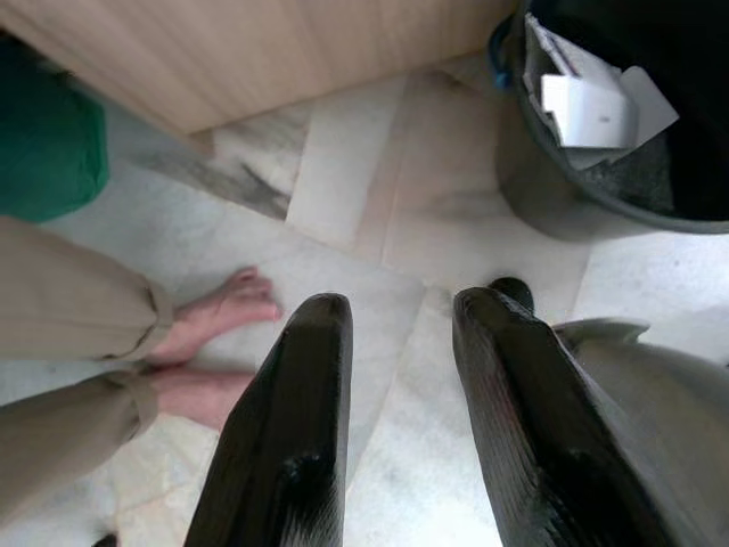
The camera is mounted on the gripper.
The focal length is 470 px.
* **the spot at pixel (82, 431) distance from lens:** 0.480 metres
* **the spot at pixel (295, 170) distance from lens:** 0.690 metres
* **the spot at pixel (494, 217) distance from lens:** 0.645 metres
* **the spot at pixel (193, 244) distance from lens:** 0.713 metres
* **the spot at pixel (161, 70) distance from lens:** 0.484 metres
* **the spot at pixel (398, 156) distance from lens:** 0.672 metres
